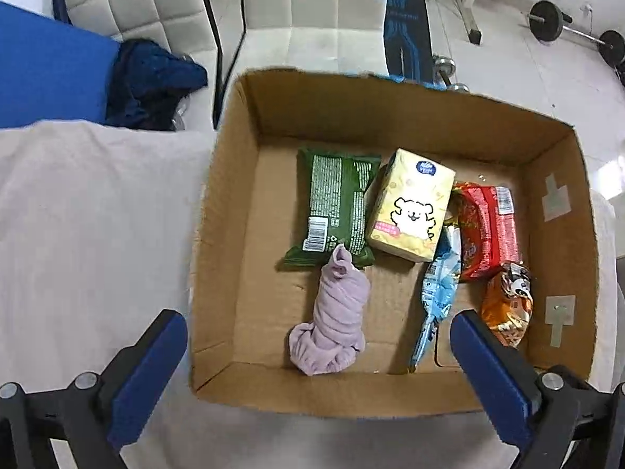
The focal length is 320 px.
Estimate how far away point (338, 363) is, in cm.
25.2
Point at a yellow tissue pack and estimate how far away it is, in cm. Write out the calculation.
Pixel: (409, 209)
Edge pixels: (378, 195), (444, 218)
Span in the image = √((444 - 378)² + (218 - 195)²) = 70 px
Actual span ≈ 6.4 cm
Distance from the camera = focal length × actual span / span in the image = 320 × 6.4 / 70 = 29.3 cm
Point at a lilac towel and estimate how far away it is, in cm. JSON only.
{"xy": [324, 345], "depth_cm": 25.2}
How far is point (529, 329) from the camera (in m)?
0.283
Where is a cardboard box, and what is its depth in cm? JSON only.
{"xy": [248, 300], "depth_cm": 29.3}
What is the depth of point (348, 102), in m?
0.278
